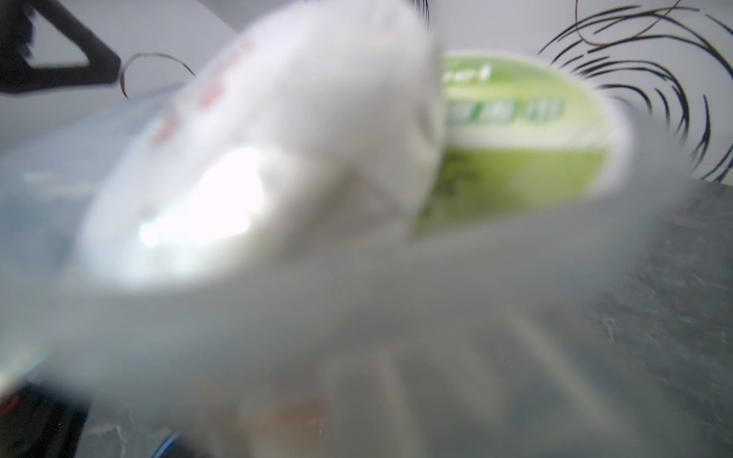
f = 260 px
Question: Tell me how far into the scene pixel x=599, y=358 sits, measured from the camera. Report lengths in millimetres.
Answer: 195 mm, roughly.

Question: distance from camera to pixel x=261, y=402? Report lengths in millimetres.
Answer: Looks like 221 mm.

Question: Please estimate how far pixel x=261, y=402 lies from pixel x=205, y=18. Report lengths in millimetres.
Answer: Roughly 594 mm.

Question: Quick one: pixel x=205, y=18 or pixel x=64, y=415, which is farther out from the camera?
Answer: Pixel x=205, y=18 sits farther back.

